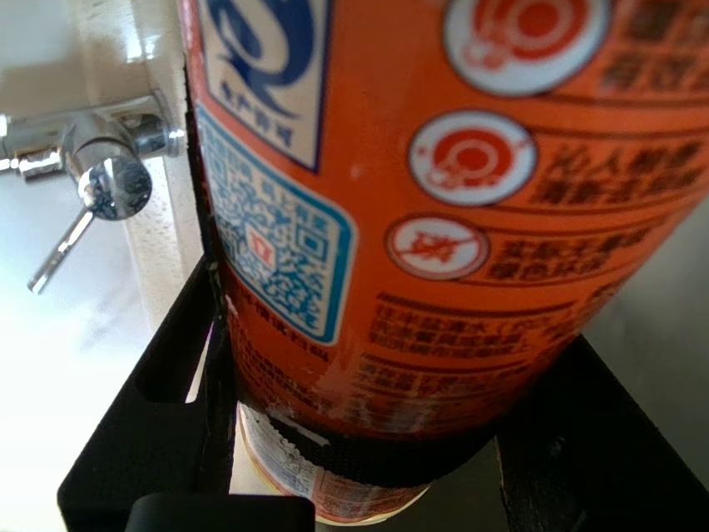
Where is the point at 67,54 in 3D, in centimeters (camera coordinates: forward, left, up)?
(38.9, 21.6, 16.0)

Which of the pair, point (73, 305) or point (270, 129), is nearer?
point (270, 129)

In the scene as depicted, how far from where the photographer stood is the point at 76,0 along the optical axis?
14.72 inches

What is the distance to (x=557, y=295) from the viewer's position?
2.55 inches

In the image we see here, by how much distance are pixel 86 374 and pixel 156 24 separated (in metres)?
0.381

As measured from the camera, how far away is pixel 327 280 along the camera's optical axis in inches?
2.50

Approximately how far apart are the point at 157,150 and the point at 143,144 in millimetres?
12

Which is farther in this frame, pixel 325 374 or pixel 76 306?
pixel 76 306

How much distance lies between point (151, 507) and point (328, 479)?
0.148 feet

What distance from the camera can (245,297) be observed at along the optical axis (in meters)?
0.076

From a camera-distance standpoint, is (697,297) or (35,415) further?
(35,415)

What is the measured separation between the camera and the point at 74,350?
541 mm

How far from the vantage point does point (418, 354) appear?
70 mm

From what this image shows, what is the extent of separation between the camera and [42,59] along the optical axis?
0.382 meters

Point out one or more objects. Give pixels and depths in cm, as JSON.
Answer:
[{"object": "bottle", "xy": [438, 170], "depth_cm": 5.1}]

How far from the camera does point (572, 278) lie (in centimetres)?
6.3

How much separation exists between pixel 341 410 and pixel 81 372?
569mm

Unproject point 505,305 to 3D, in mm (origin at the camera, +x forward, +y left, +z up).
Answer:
(64, -17, -5)
